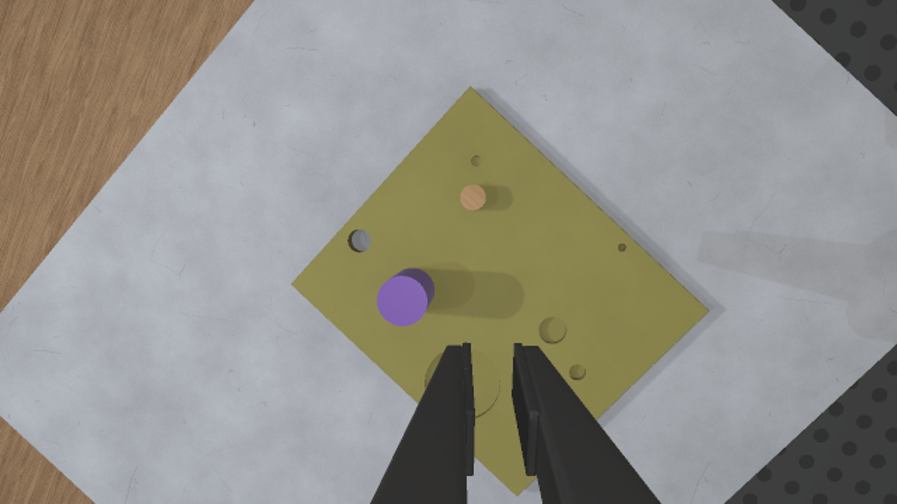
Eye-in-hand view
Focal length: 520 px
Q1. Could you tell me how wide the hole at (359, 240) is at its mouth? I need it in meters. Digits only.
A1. 0.014

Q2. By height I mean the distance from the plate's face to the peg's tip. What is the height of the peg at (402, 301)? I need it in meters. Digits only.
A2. 0.040

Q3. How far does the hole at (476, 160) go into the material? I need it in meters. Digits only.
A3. 0.003

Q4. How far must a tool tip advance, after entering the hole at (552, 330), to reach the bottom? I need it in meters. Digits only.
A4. 0.004

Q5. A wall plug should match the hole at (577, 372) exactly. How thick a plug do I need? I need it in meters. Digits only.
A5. 0.010

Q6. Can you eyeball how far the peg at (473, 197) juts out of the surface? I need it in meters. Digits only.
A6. 0.012

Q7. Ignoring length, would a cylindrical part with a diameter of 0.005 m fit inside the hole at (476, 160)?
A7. Yes

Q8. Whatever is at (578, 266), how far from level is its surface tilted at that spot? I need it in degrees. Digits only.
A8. 0

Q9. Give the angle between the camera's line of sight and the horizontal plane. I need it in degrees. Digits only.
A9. 84

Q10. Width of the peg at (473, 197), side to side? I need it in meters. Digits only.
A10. 0.015

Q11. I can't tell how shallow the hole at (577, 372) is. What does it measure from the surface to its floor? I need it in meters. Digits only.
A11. 0.004

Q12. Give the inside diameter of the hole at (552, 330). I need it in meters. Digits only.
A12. 0.017

